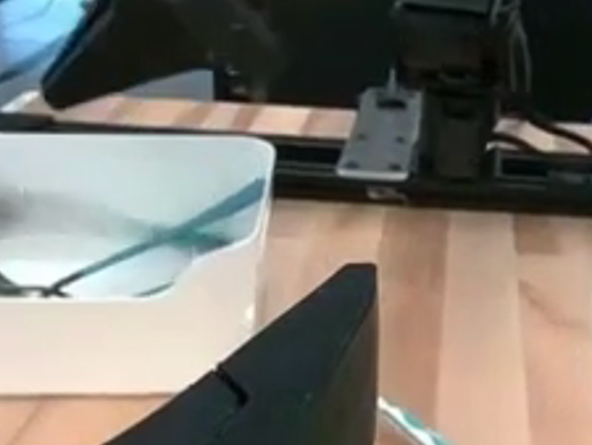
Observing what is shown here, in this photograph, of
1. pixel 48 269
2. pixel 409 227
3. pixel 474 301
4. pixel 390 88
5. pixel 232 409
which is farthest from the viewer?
pixel 390 88

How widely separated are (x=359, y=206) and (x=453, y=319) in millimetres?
149

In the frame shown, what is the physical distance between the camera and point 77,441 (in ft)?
1.304

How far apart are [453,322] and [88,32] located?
240 mm

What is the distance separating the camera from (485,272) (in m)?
0.517

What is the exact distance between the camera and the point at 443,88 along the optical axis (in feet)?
1.895

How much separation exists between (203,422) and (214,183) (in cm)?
42.7

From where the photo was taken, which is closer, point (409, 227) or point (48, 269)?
point (48, 269)

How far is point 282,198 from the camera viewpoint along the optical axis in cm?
61.2

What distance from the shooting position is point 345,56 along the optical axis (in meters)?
1.804

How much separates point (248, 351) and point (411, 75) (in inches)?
20.49

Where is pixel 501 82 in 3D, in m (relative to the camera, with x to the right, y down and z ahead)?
(0.139, -0.094, 0.560)

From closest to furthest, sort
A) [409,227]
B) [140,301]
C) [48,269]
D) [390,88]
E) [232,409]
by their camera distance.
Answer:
[232,409] → [140,301] → [48,269] → [409,227] → [390,88]

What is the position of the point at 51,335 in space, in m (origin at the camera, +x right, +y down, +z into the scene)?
(-0.107, 0.049, 0.403)

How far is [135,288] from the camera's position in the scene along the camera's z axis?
1.642ft

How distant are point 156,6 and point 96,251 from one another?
0.190 meters

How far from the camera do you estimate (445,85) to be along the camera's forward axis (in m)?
0.575

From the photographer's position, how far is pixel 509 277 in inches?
20.05

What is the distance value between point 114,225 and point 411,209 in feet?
0.658

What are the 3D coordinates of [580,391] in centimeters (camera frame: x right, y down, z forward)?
(14.1, 8.3, 41.3)

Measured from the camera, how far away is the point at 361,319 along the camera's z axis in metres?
0.088

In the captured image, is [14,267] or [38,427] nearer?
[38,427]

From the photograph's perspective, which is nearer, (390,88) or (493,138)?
(493,138)
